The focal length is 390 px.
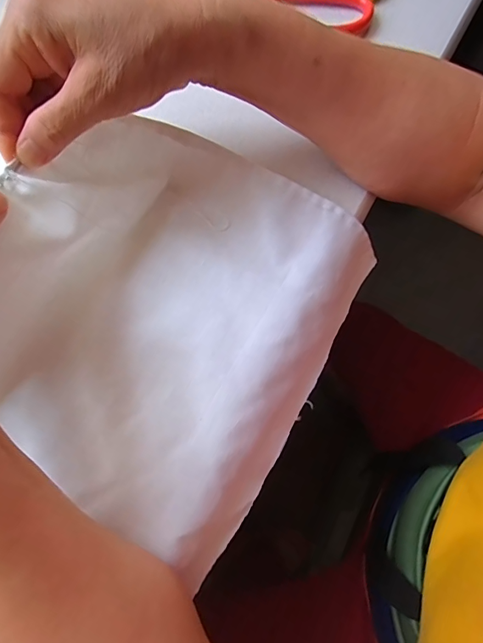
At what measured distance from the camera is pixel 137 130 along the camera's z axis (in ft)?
0.890

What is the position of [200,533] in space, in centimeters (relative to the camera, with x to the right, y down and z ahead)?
(-2.5, 12.9, 23.5)

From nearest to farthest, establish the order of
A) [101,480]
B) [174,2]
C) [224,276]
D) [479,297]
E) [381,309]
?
[174,2]
[101,480]
[224,276]
[479,297]
[381,309]

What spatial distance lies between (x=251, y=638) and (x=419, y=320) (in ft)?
1.656

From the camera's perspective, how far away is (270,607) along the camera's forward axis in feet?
1.650

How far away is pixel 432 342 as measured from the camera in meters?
0.646

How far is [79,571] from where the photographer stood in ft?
0.559

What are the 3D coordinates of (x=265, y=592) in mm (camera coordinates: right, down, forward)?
(32, 365, 518)

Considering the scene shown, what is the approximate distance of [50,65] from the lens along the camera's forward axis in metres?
0.202

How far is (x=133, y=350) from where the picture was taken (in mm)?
256

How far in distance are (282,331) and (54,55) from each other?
194 mm

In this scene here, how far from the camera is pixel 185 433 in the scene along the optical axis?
241mm

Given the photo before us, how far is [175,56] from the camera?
207mm

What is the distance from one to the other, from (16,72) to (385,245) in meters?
0.517

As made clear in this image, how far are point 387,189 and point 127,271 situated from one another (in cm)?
19.0

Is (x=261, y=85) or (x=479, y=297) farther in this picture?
(x=479, y=297)

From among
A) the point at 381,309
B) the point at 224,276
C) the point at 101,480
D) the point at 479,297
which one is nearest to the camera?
the point at 101,480

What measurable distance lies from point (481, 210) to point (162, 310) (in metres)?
0.245

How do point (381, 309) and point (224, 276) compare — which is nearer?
point (224, 276)

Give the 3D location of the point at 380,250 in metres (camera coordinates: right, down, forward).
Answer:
(0.211, -0.107, 0.605)

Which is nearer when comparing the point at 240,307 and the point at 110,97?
the point at 110,97

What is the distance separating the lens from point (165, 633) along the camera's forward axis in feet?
0.611

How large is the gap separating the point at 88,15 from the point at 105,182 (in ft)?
0.285
